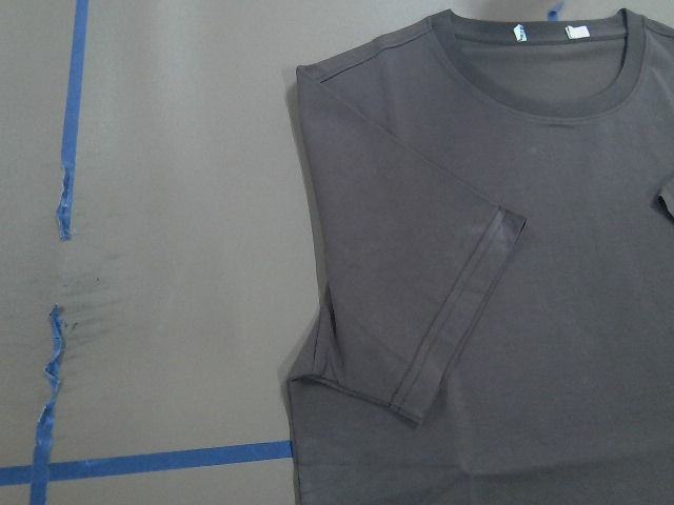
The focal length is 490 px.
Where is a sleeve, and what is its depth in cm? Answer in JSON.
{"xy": [419, 244], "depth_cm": 35.4}
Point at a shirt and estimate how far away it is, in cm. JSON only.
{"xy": [486, 360], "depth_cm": 33.1}
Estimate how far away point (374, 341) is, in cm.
32.7
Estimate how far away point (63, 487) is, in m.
0.28
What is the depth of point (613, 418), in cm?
32.8
